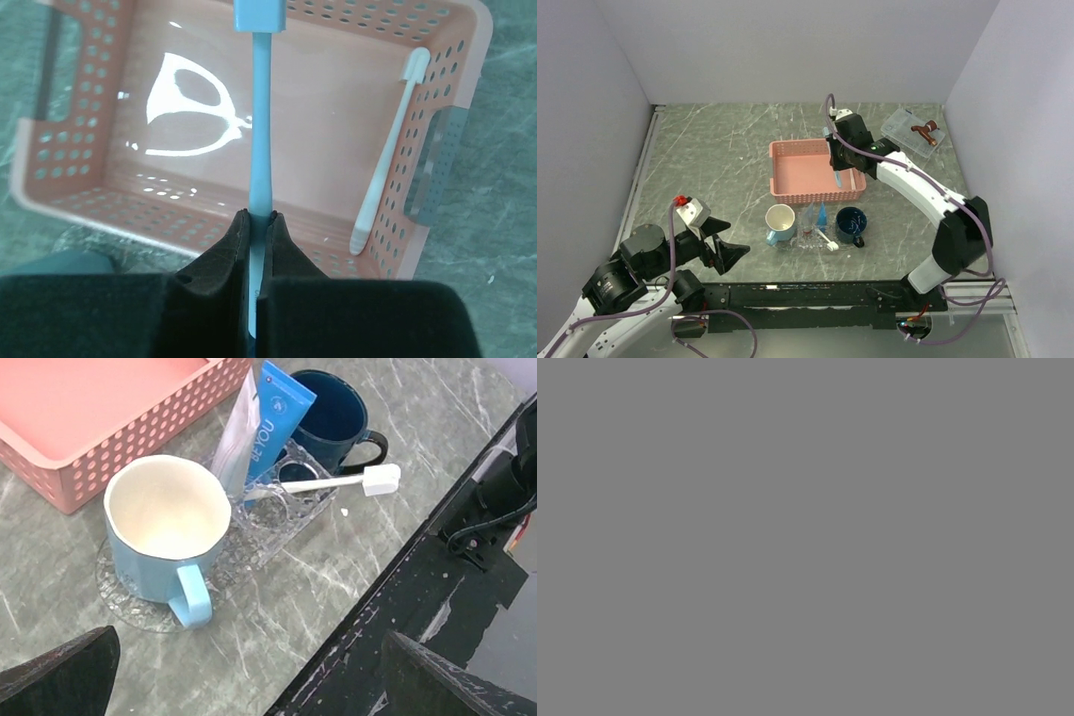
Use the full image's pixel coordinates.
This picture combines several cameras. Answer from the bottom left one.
[request] what depth is the dark blue mug at (334, 407) at
(A) 13 inches
(B) 19 inches
[reply] (B)
[request] what depth is the light-blue mug at (169, 524) at
(A) 14 inches
(B) 23 inches
[reply] (A)
[request] what depth is the paler tube at (238, 428) at
(A) 74 inches
(B) 41 inches
(C) 13 inches
(D) 23 inches
[reply] (C)
[request] what depth is the blue toothpaste at (282, 407) at
(A) 5 inches
(B) 14 inches
(C) 3 inches
(D) 9 inches
[reply] (B)
[request] Can I get the width of the light-blue mug at (169, 524)?
(A) 8 inches
(B) 3 inches
(C) 5 inches
[reply] (B)
